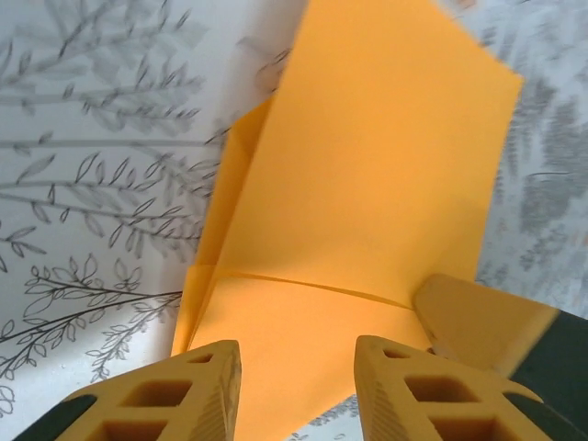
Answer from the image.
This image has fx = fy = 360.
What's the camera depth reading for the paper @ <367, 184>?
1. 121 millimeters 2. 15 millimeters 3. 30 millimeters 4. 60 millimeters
1
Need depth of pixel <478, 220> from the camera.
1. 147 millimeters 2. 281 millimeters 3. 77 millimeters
1
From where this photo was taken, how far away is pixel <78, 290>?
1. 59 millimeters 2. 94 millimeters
2
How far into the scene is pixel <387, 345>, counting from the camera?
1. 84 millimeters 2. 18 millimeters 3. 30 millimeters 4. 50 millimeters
1
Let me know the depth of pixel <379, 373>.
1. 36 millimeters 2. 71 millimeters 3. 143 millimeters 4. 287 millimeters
2
